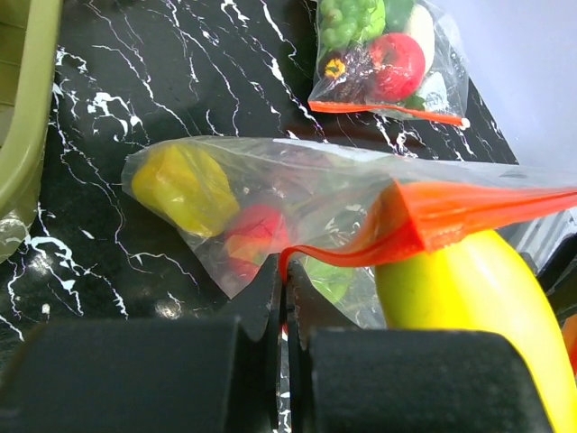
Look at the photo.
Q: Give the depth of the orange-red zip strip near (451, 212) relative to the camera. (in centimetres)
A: Approximately 7.9cm
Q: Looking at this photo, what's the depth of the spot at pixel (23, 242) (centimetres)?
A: Approximately 25.0cm
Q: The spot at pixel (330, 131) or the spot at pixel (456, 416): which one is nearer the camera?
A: The spot at pixel (456, 416)
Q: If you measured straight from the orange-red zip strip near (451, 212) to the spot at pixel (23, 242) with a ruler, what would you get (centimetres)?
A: Approximately 28.5cm
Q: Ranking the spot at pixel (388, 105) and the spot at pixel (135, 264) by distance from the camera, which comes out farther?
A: The spot at pixel (388, 105)
